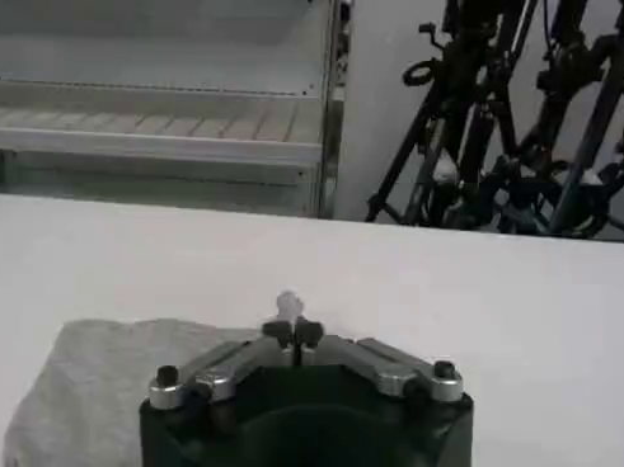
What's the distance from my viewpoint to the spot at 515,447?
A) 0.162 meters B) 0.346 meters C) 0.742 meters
A) 0.162 meters
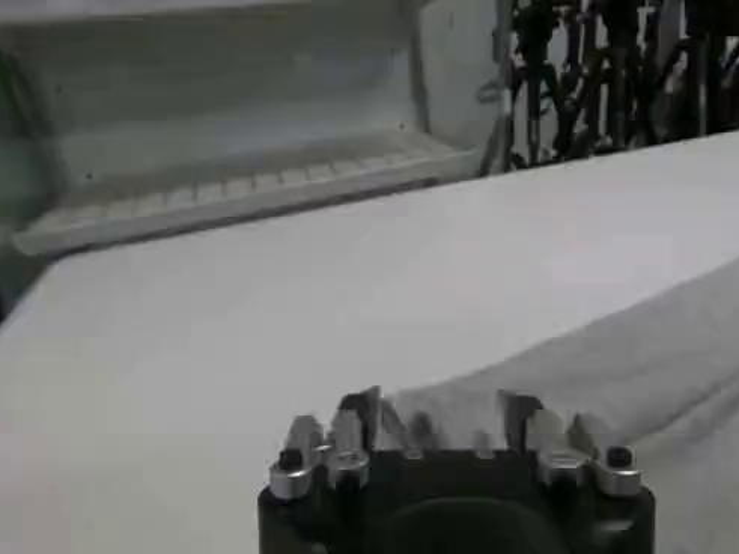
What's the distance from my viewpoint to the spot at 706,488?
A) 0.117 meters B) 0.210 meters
B) 0.210 meters
